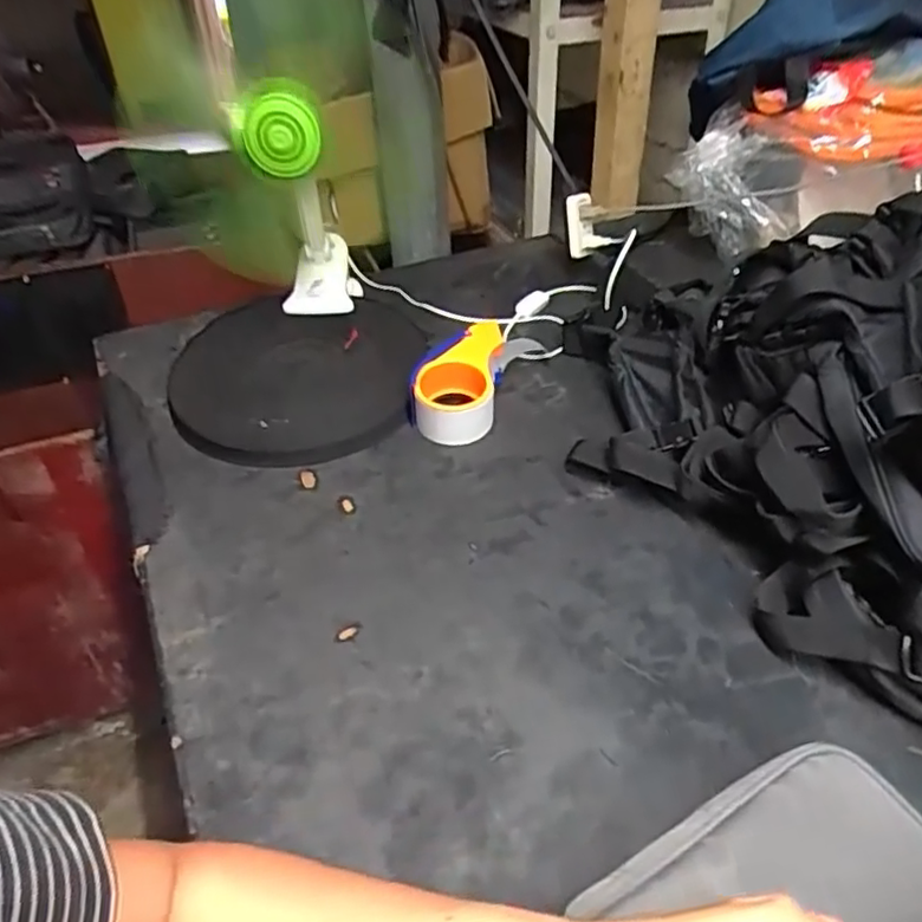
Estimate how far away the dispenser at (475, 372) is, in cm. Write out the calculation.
Opposite edges: (499, 324), (428, 439)
True size ≈ 14.9 cm
Size in pixels = √((499 - 428)² + (439 - 324)²) = 135 px
Focal length ≈ 710 px
Depth = focal length · true size / size in pixels = 710 · 14.9 / 135 = 78.4 cm
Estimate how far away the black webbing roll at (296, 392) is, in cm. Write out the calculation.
Opposite edges: (168, 380), (408, 384)
True size ≈ 27.2 cm
Size in pixels = √((408 - 168)² + (384 - 380)²) = 240 px
Depth = focal length · true size / size in pixels = 710 · 27.2 / 240 = 80.5 cm
